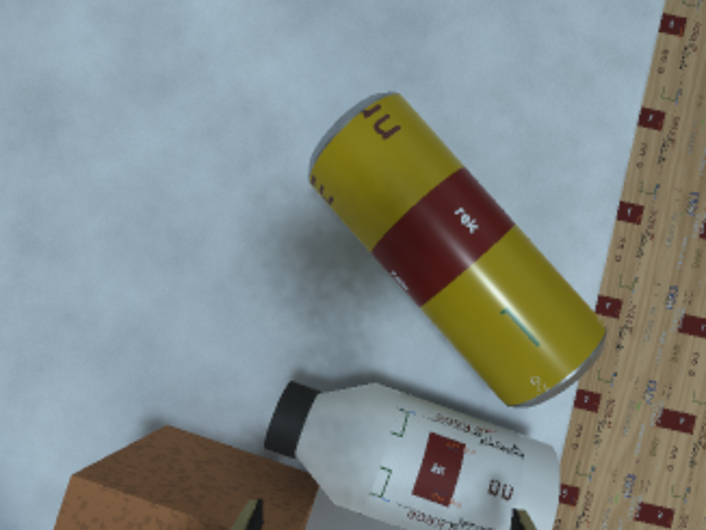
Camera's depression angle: 83 deg
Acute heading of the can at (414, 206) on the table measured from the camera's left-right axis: 49 deg
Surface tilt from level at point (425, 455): 24 deg
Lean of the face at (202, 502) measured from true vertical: 0 deg
